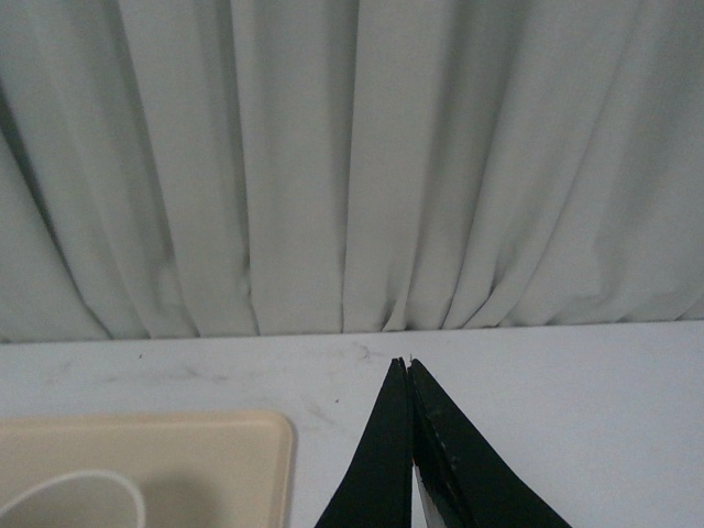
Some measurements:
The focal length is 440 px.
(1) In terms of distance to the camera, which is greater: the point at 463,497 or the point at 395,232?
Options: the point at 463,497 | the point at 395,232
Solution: the point at 395,232
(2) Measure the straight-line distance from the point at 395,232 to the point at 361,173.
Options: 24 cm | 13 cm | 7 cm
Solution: 7 cm
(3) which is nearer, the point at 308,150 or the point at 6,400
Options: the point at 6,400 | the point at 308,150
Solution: the point at 308,150
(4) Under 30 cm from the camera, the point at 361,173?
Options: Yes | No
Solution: No
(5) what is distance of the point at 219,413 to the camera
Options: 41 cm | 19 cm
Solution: 41 cm
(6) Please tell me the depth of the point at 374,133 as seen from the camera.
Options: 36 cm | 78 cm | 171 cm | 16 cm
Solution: 36 cm
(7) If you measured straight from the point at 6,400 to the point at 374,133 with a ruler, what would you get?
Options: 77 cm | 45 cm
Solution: 45 cm
